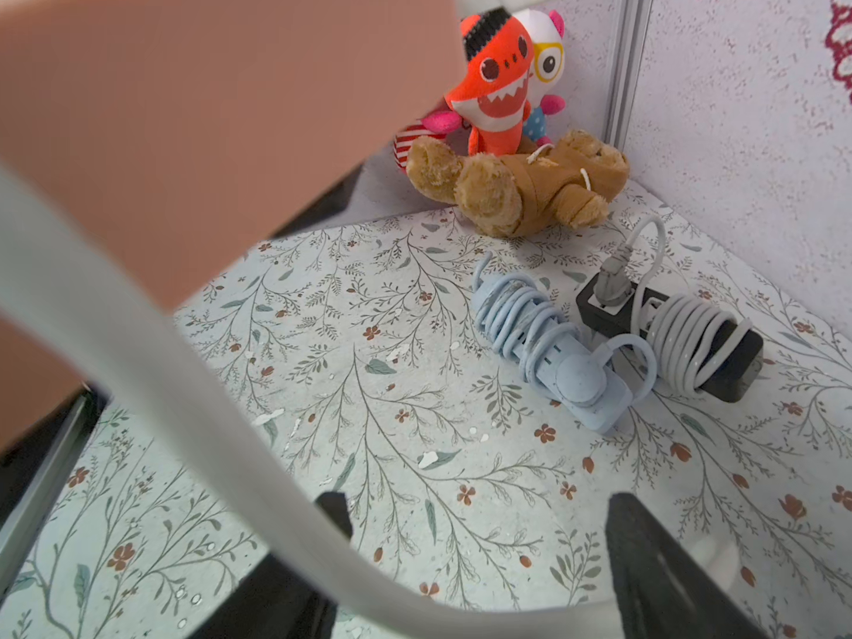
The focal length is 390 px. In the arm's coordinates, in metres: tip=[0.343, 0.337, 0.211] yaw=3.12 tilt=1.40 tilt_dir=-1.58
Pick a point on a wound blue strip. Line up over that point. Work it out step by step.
Wound blue strip: at (547, 346)
Going straight down, the gripper lands: below the image
Offset right in the image ≈ 0.055 m
Offset up in the image ≈ 0.202 m
Image right, in the arm's axes = (cos(yaw), sin(yaw)) = (cos(3.12), sin(3.12)) = (-1.000, 0.022)
Image up, in the arm's axes = (-sin(yaw), cos(yaw)) = (-0.022, -1.000)
Move = offset right · image right + offset up · image up = 0.055 · (-1.000, 0.022) + 0.202 · (-0.022, -1.000) = (-0.059, -0.201) m
Goal = tip + move = (0.343, 0.337) + (-0.059, -0.201) = (0.284, 0.136) m
Distance to move = √((-0.059)² + (-0.201)²) = 0.209 m
Lined up before moving (within 0.02 m)? 0.209 ≥ 0.02, so no
